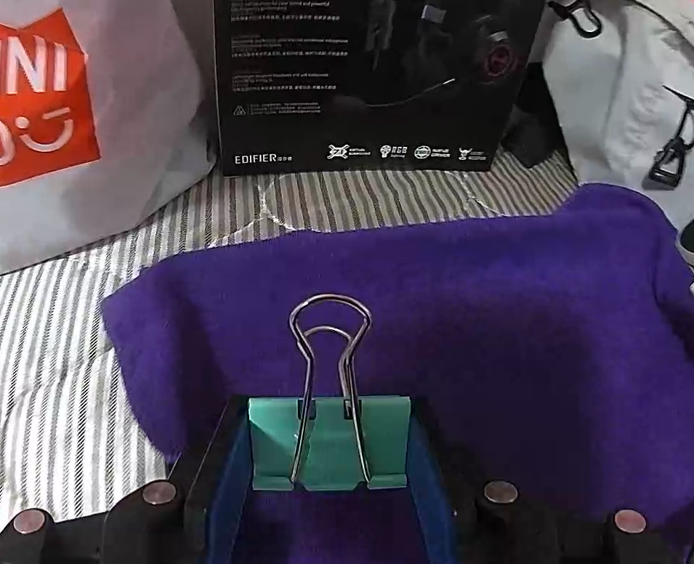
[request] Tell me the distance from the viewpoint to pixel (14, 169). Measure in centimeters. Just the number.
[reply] 16
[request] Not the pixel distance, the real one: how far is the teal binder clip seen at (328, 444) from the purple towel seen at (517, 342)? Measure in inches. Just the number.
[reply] 6
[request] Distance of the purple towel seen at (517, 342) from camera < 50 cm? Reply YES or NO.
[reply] YES
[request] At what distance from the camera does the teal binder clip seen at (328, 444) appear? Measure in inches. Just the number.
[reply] 4
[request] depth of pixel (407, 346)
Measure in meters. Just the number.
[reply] 0.22
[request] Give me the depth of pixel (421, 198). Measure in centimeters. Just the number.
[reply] 31
